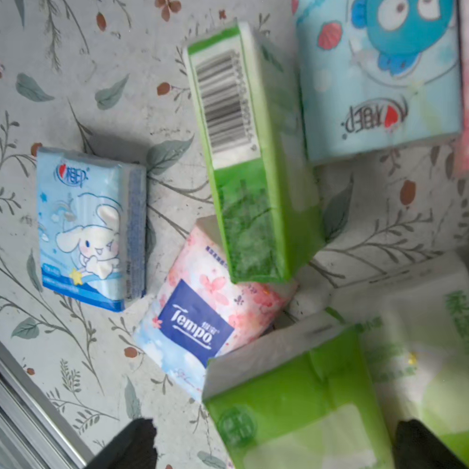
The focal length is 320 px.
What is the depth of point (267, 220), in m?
0.103
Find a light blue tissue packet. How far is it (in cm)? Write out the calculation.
Position in the image: (91, 200)
Edges: (91, 156), (91, 304)
Size in the image = 304 − 156 = 148 px
Real size ≈ 7.3 cm
Depth = focal length × real size / size in the image = 320 × 7.3 / 148 = 15.8 cm
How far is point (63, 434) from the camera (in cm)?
24.9
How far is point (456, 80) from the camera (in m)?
0.100
